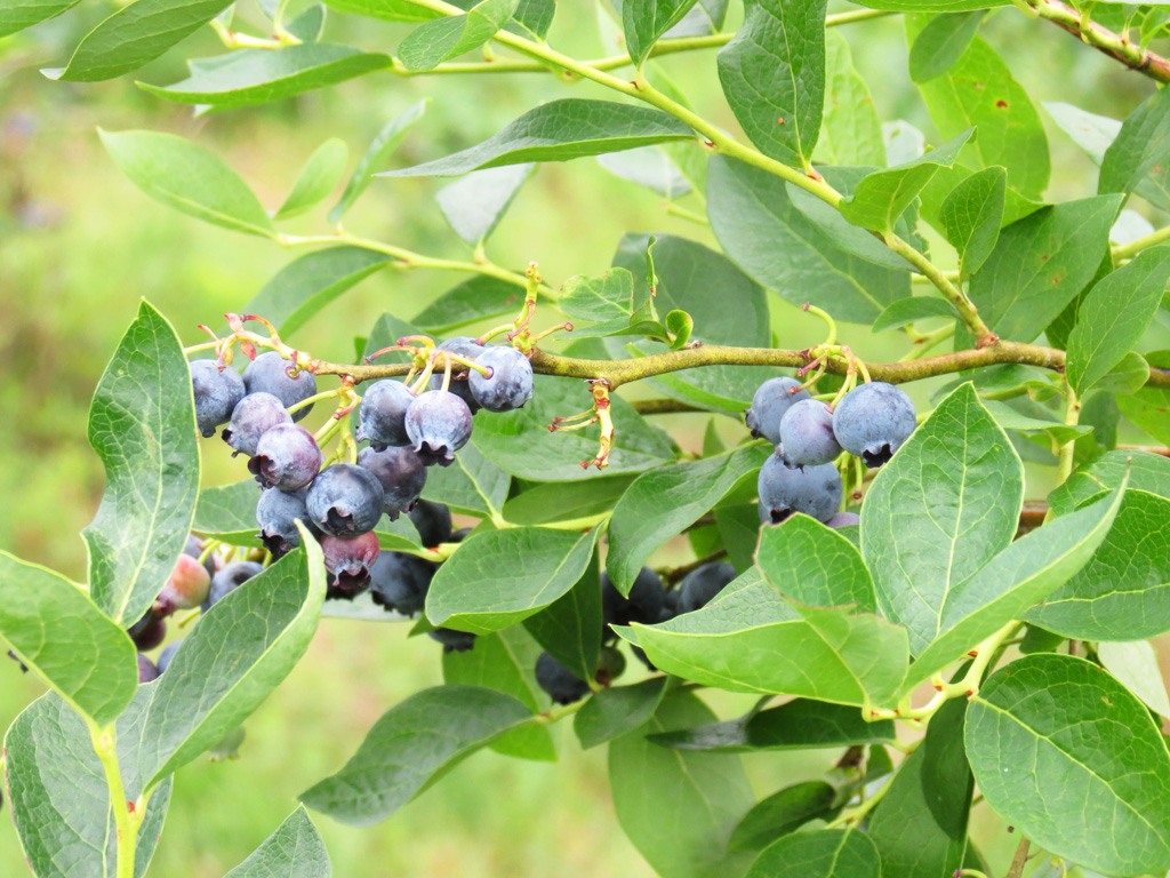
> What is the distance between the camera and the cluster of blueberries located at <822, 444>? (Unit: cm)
29.4
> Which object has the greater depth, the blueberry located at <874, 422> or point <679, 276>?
point <679, 276>
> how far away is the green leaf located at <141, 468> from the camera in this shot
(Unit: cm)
27.7
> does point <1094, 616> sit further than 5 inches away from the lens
Yes
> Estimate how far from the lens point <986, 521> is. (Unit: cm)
26.8
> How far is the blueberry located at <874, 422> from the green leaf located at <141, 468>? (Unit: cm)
13.2
